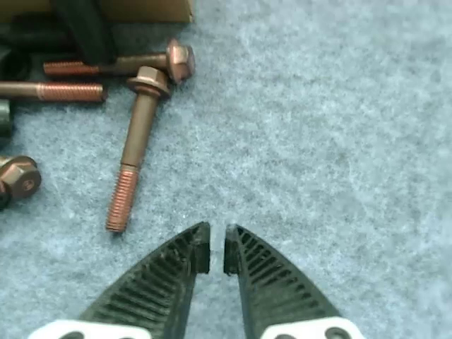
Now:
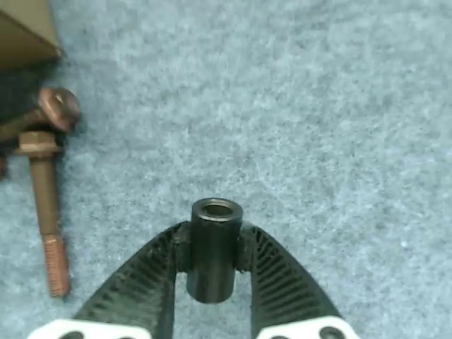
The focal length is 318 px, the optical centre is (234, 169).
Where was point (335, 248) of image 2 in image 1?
[409, 274]
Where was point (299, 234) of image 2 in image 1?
[374, 248]
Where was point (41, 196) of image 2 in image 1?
[135, 130]
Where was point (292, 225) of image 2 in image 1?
[369, 237]
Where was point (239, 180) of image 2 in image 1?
[327, 175]
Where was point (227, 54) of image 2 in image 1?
[344, 60]
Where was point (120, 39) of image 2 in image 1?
[248, 23]
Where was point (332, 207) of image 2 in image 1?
[415, 231]
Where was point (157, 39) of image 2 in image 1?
[282, 31]
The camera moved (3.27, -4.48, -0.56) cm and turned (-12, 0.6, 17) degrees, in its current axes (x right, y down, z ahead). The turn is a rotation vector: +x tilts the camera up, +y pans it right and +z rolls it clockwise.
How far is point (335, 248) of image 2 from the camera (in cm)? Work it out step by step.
Match in image 1: (409, 274)
Lens distortion: small
Corrected for the turn = (409, 274) rotated by (12, -0.6, -17) degrees = (412, 152)
Shift in y = 152 − 248 = -96 px
Pixels from centre = 152 − 169 = -17 px
Depth = (focal length × move down − pixels from centre × move ahead) / shift = (318 × (-4.48) − (-17) × (-0.56)) / (-96) = (-1424.64 − 9.52) / (-96) = -1434.16 / (-96) = 14.9 cm
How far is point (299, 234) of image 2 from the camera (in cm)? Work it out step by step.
Match in image 1: (374, 248)
Lens distortion: small
Corrected for the turn = (374, 248) rotated by (12, -0.6, -17) degrees = (375, 138)
Shift in y = 138 − 234 = -96 px
Pixels from centre = 138 − 169 = -31 px
Depth = (focal length × move down − pixels from centre × move ahead) / shift = (318 × (-4.48) − (-31) × (-0.56)) / (-96) = (-1424.64 − 17.36) / (-96) = -1442 / (-96) = 15.0 cm
